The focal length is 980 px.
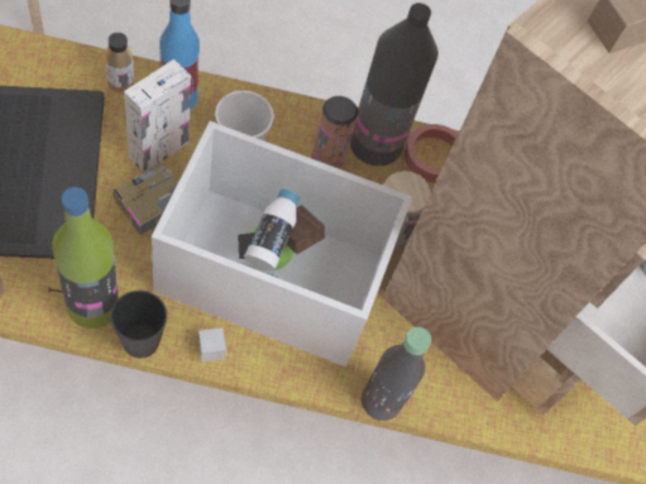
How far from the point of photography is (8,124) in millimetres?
1507

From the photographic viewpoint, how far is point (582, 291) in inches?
43.83

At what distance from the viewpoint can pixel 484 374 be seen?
1.392m

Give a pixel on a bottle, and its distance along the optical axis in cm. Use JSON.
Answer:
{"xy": [119, 62], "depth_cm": 151.3}

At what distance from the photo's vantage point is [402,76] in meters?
1.380

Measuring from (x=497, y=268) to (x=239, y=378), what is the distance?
405 millimetres

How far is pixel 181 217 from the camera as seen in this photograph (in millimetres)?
1373

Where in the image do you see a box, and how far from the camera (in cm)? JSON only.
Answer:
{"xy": [158, 115], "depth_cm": 141.5}

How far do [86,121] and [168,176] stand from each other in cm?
16.9

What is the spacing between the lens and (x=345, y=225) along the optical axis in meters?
1.461

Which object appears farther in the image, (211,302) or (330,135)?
(330,135)

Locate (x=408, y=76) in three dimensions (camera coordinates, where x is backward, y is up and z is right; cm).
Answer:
(-137.9, 22.8, 11.8)

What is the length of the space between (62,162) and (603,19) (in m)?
0.860

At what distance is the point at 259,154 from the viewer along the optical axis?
1.382 m

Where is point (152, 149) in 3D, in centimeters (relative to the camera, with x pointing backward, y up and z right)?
(-147.6, 14.0, -25.8)

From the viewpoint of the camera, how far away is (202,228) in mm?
1479

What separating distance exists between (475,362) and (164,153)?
1.861 feet
